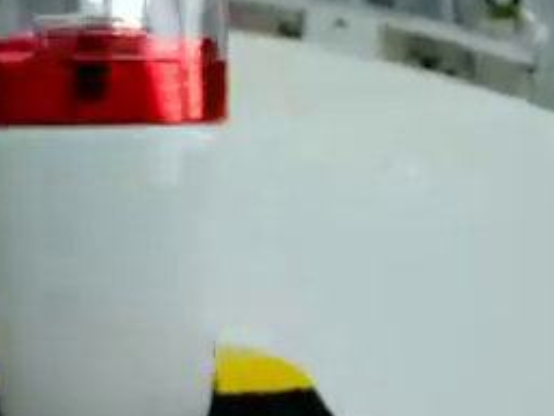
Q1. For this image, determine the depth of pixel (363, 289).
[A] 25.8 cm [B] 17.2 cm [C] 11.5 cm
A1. [A]

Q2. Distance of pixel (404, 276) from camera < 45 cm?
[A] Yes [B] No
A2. [A]

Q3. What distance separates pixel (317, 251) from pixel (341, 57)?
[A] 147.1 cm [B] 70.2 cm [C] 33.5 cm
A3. [B]

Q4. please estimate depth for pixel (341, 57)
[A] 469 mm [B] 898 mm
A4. [B]

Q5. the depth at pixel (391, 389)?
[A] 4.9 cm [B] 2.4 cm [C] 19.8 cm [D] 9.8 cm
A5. [C]

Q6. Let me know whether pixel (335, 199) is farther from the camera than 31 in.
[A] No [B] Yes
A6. [A]

